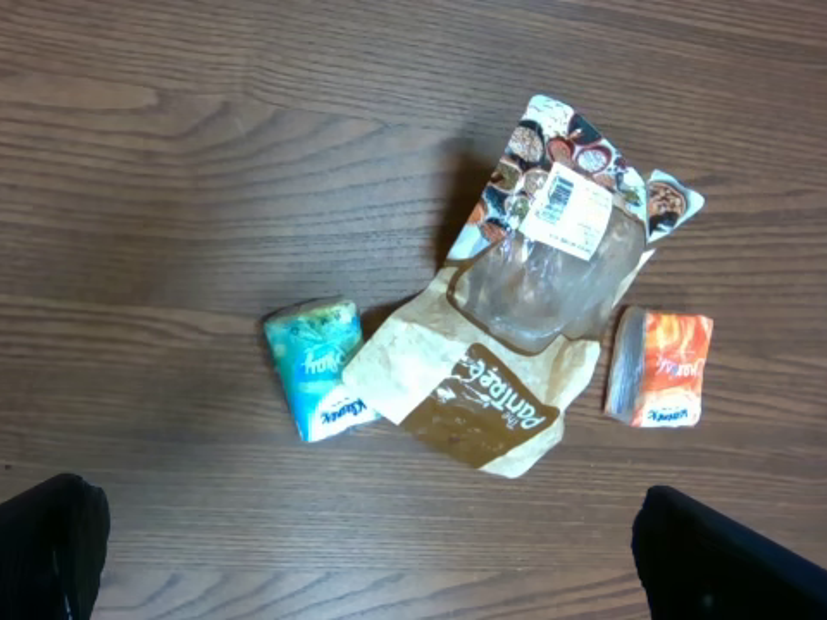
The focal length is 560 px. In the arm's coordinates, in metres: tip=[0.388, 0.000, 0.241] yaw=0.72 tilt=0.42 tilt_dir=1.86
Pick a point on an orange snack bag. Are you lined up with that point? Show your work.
Orange snack bag: pixel (660, 355)
Going straight down, the gripper lands at: (290, 344)
Error right in the picture: about 0.230 m
Error up in the picture: about -0.009 m
Picture right, in the arm's axes = (cos(yaw), sin(yaw)) = (cos(0.72), sin(0.72)) = (0.752, 0.659)
Picture up, in the arm's axes = (-sin(yaw), cos(yaw)) = (-0.659, 0.752)
Move = error right * picture right + error up * picture up = 0.230 * (0.752, 0.659) + (-0.009) * (-0.659, 0.752) = (0.179, 0.145) m
Goal = tip + move = (0.388, 0.000) + (0.179, 0.145) = (0.567, 0.145) m
Distance to move = sqrt(0.179^2 + 0.145^2) = 0.230 m
Lined up (within 0.02 m)? 0.230 >= 0.02, so no
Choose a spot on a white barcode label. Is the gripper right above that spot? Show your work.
White barcode label: pixel (564, 223)
Going straight down, the gripper lands at: (290, 344)
Error right in the picture: about 0.142 m
Error up in the picture: about 0.067 m
Picture right, in the arm's axes = (cos(yaw), sin(yaw)) = (cos(0.72), sin(0.72)) = (0.752, 0.659)
Picture up, in the arm's axes = (-sin(yaw), cos(yaw)) = (-0.659, 0.752)
Move = error right * picture right + error up * picture up = 0.142 * (0.752, 0.659) + 0.067 * (-0.659, 0.752) = (0.063, 0.144) m
Goal = tip + move = (0.388, 0.000) + (0.063, 0.144) = (0.451, 0.144) m
Distance to move = sqrt(0.063^2 + 0.144^2) = 0.157 m
Lined up (within 0.02 m)? 0.157 >= 0.02, so no
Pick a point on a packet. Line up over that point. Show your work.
Packet: pixel (469, 372)
Going straight down, the gripper lands at: (290, 344)
Error right in the picture: about 0.096 m
Error up in the picture: about -0.014 m
Picture right, in the arm's axes = (cos(yaw), sin(yaw)) = (cos(0.72), sin(0.72)) = (0.752, 0.659)
Picture up, in the arm's axes = (-sin(yaw), cos(yaw)) = (-0.659, 0.752)
Move = error right * picture right + error up * picture up = 0.096 * (0.752, 0.659) + (-0.014) * (-0.659, 0.752) = (0.081, 0.053) m
Goal = tip + move = (0.388, 0.000) + (0.081, 0.053) = (0.469, 0.053) m
Distance to move = sqrt(0.081^2 + 0.053^2) = 0.097 m
Already lined up (within 0.02 m)? 0.097 >= 0.02, so no
